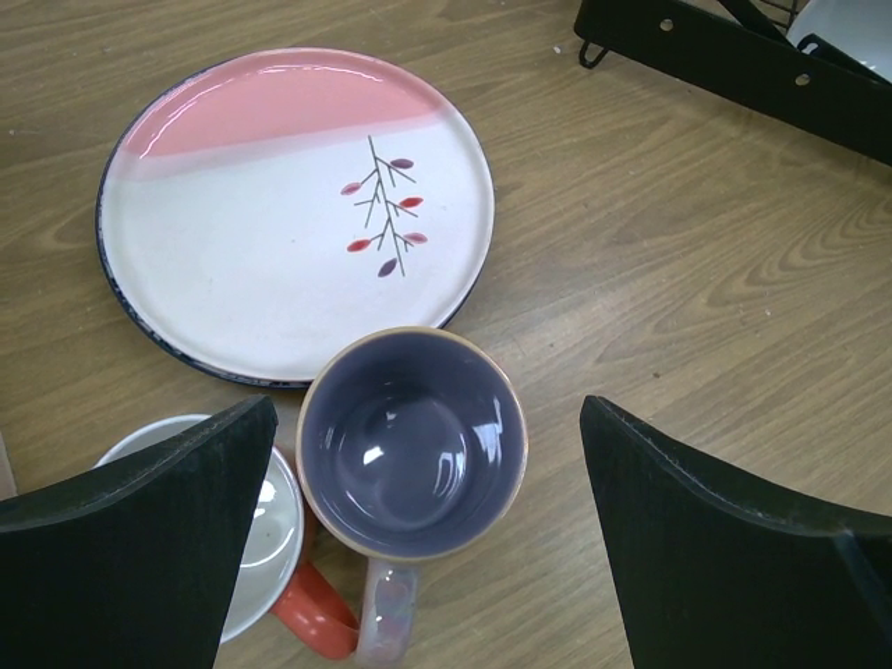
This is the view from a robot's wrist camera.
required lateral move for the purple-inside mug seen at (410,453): left
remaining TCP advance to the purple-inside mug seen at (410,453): 7 centimeters
